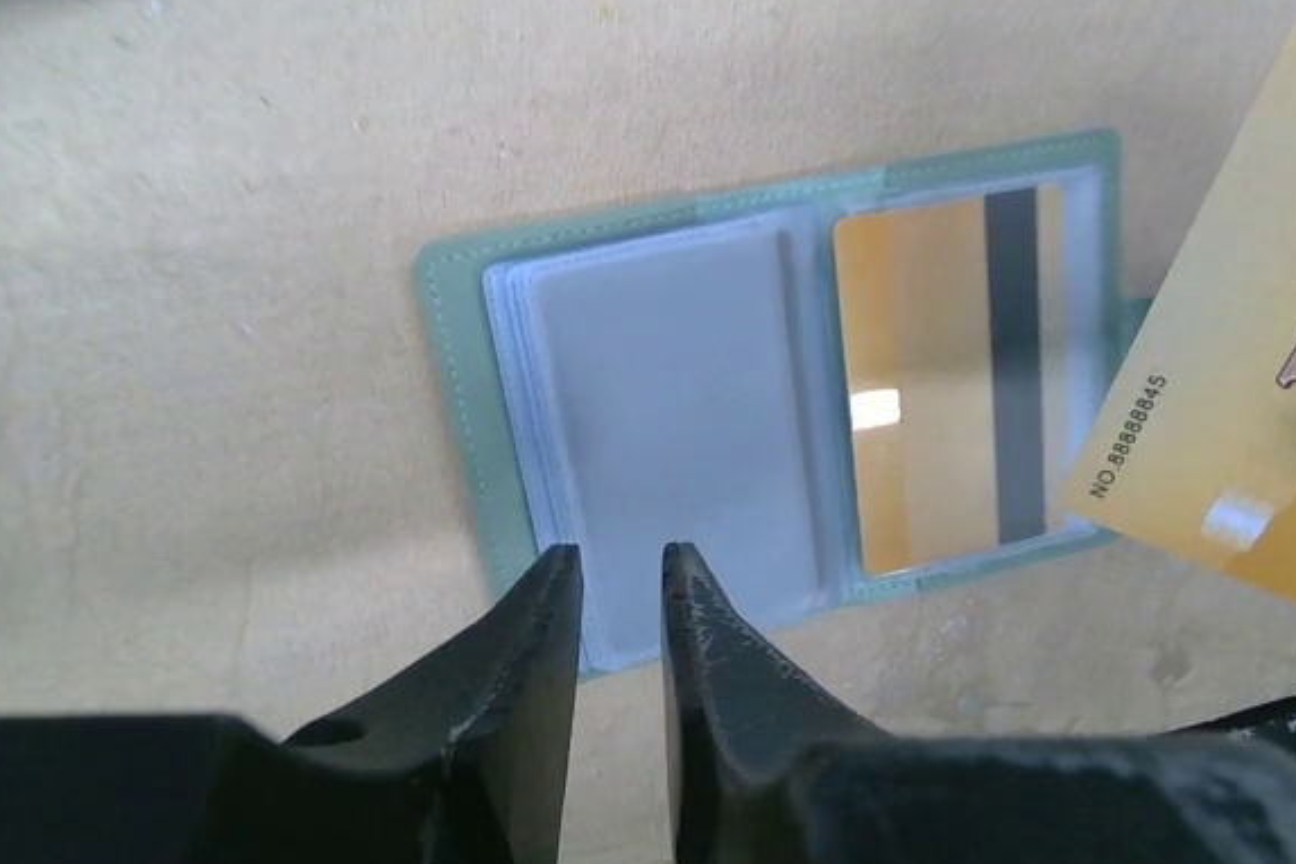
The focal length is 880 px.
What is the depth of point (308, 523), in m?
0.18
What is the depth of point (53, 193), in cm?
15.6
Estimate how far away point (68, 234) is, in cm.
15.8
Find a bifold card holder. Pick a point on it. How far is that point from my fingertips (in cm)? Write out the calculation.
Where the fingertips would meet: pixel (620, 563), depth ≈ 14.8 cm
Bifold card holder: pixel (831, 378), depth ≈ 20.0 cm
Ahead = object depth - fingertip depth = 20.0 - 14.8 = 5.2 cm
Right of the fingertips ≈ 4.5 cm
Down from the fingertips ≈ -3.3 cm
Straight-line distance = sqrt(ahead^2 + right^2 + down^2) = sqrt(5.2^2 + 4.5^2 + (-3.3)^2) = 7.6 cm
